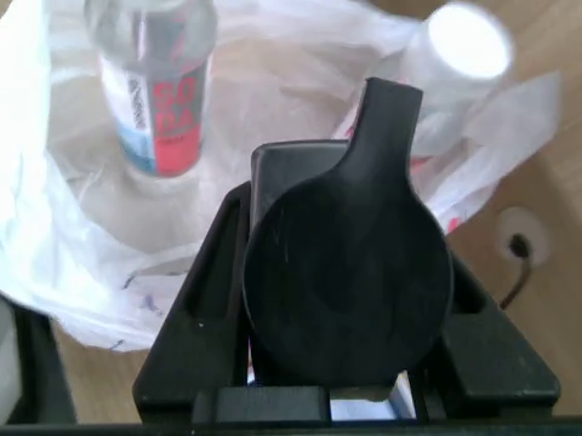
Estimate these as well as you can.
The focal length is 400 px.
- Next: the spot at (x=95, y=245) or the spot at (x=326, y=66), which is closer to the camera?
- The spot at (x=95, y=245).
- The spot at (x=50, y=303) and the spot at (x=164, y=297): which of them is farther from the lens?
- The spot at (x=164, y=297).
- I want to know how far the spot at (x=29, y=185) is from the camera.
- 20.0 cm.
